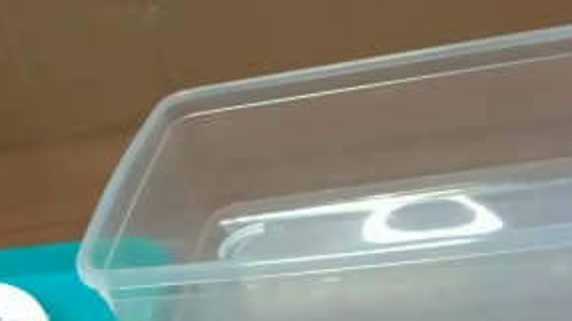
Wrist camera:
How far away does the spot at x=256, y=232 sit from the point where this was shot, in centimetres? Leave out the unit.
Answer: 44.0
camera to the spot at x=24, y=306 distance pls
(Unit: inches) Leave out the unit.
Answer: 15.2
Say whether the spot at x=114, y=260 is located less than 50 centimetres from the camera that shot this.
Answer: Yes.
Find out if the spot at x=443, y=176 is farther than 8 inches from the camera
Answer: Yes.
